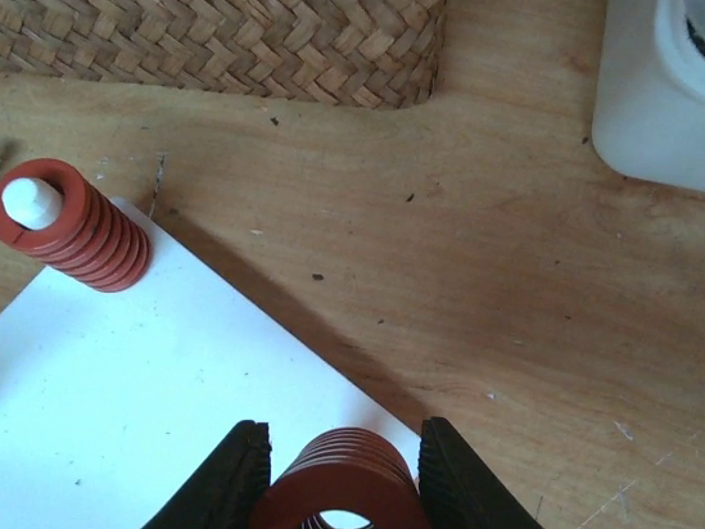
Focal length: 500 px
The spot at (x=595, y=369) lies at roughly 19.7 cm from the camera.
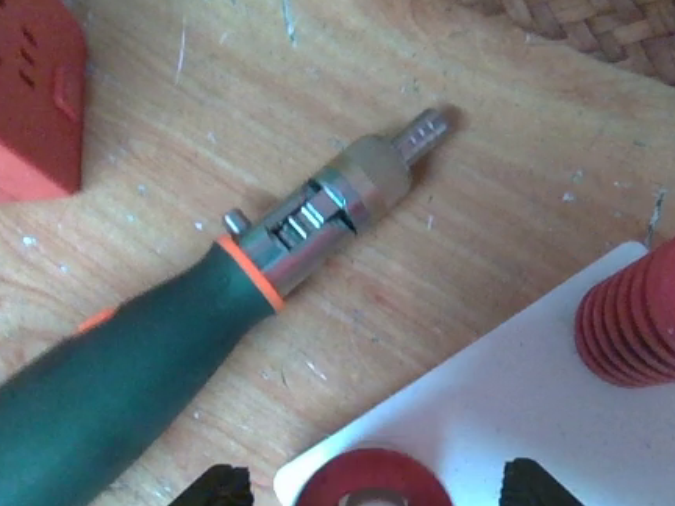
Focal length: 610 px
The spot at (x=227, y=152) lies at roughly 19.4 cm from the camera.
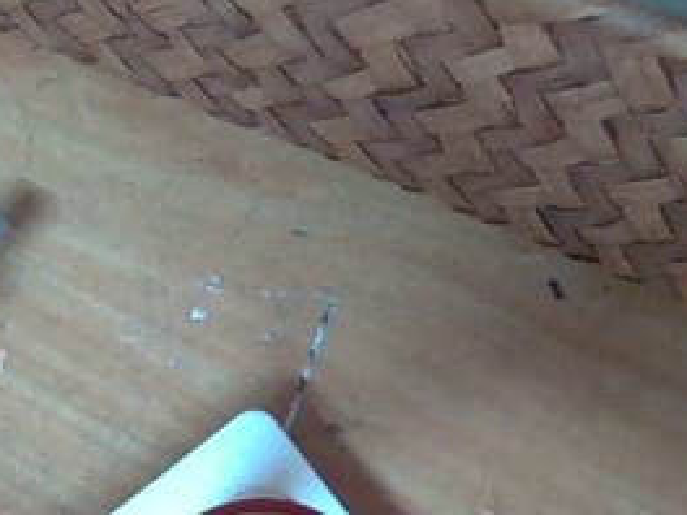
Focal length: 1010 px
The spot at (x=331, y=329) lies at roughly 22.6 cm from the camera.
